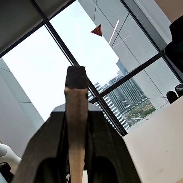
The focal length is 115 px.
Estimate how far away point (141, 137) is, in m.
0.519
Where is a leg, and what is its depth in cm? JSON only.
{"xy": [76, 137], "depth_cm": 8.1}
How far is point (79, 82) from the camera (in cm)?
7.0
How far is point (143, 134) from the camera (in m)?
0.532
